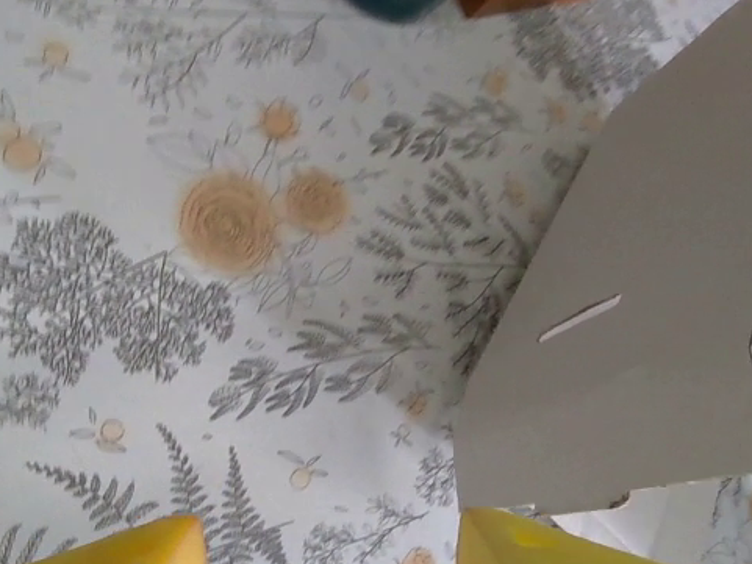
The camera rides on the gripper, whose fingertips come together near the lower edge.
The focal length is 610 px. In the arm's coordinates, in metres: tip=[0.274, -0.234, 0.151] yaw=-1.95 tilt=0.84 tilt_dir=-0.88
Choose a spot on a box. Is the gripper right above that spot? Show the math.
Box: pixel (658, 302)
Where the gripper would land: (147, 510)
Offset right in the image ≈ 0.111 m
Offset up in the image ≈ 0.055 m
Image right, in the arm's axes = (cos(yaw), sin(yaw)) = (cos(-1.95), sin(-1.95)) = (-0.370, -0.929)
Image up, in the arm's axes = (-sin(yaw), cos(yaw)) = (0.929, -0.370)
Move = offset right × image right + offset up × image up = 0.111 × (-0.370, -0.929) + 0.055 × (0.929, -0.370) = (0.010, -0.123) m
Goal = tip + move = (0.274, -0.234) + (0.010, -0.123) = (0.284, -0.357) m
Length of the move = √(0.010² + (-0.123)²) = 0.123 m
Lined up (within 0.02 m)? 0.123 ≥ 0.02, so no
